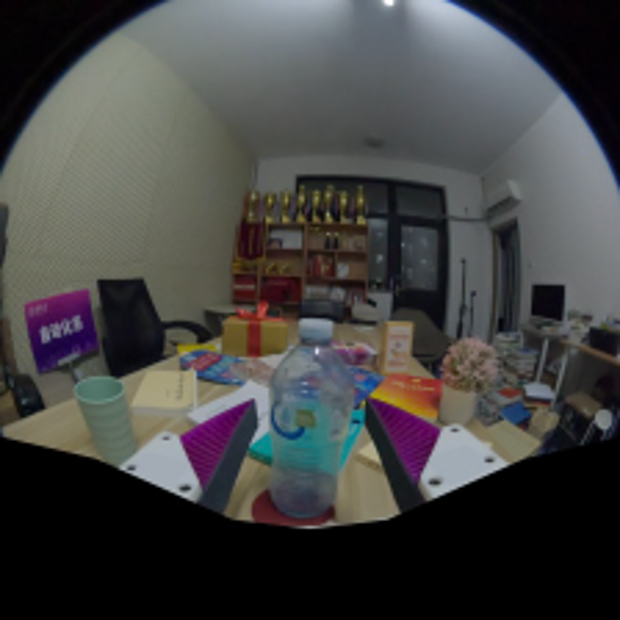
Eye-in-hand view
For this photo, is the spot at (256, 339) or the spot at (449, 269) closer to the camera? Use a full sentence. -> Of the spot at (256, 339) and the spot at (449, 269), nearest the camera position is the spot at (256, 339).
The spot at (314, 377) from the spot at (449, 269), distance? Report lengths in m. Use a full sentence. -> As the crow flies, the spot at (314, 377) to the spot at (449, 269) is 3.58 meters.
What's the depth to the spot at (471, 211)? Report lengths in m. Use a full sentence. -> The depth at the spot at (471, 211) is 2.94 meters.
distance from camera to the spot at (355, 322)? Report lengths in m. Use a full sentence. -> From the lens, the spot at (355, 322) is about 2.79 meters away.
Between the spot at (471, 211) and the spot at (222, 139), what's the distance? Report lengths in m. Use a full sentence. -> The estimated distance from the spot at (222, 139) to the spot at (471, 211) is 3.73 meters.
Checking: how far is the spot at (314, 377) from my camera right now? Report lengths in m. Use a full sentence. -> Relative to the camera, the spot at (314, 377) sits at a depth of 0.16 meters.
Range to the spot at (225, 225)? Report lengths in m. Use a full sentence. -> The range from the camera to the spot at (225, 225) is 2.83 meters.
